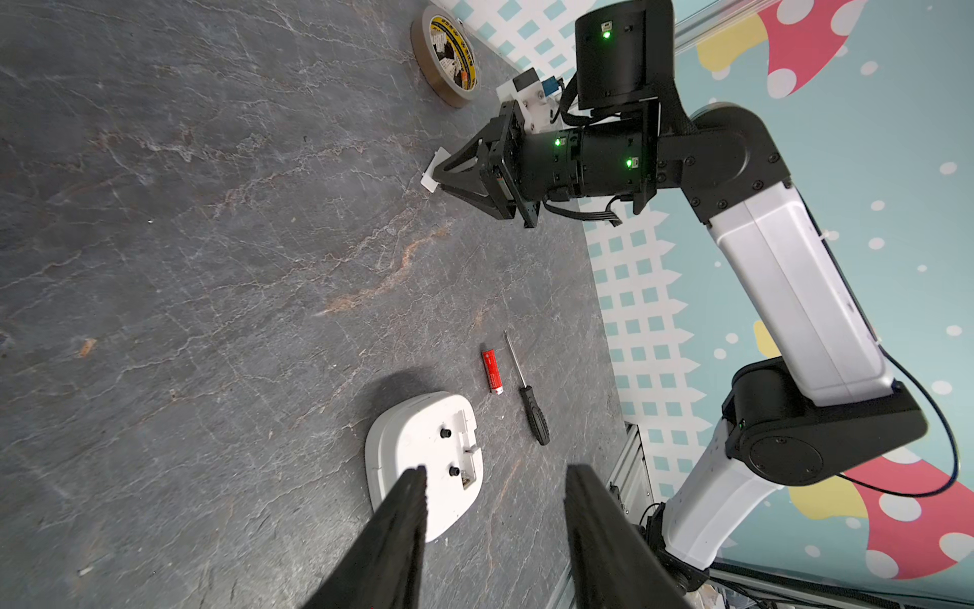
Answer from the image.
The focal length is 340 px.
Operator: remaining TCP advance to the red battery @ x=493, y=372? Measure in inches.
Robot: Estimated 9.5 in.
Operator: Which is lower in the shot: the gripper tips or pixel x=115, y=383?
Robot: In the shot, the gripper tips appear lower than pixel x=115, y=383.
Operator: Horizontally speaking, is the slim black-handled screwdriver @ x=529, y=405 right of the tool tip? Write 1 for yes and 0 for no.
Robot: 1
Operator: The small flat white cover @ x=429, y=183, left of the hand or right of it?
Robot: Left for the small flat white cover @ x=429, y=183.
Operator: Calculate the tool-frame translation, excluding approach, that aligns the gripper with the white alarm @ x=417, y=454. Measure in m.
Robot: The alignment correction needed for the white alarm @ x=417, y=454 in the tool frame is 0.053 m to the left and 0.120 m down.
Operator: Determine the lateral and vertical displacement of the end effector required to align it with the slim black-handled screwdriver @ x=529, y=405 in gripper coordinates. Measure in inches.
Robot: Go 1.9 in to the right and 8.7 in down.
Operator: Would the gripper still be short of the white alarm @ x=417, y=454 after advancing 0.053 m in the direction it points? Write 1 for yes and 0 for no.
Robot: 1
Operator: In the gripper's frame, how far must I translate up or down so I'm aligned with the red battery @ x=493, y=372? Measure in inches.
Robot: In the tool frame, the vertical correction needed to align with the red battery @ x=493, y=372 is 6.1 in down.
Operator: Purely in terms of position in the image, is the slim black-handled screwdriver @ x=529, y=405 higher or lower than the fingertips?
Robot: The slim black-handled screwdriver @ x=529, y=405 is higher in the image.
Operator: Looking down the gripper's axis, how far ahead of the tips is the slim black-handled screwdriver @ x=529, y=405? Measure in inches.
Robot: 10.4 in ahead.
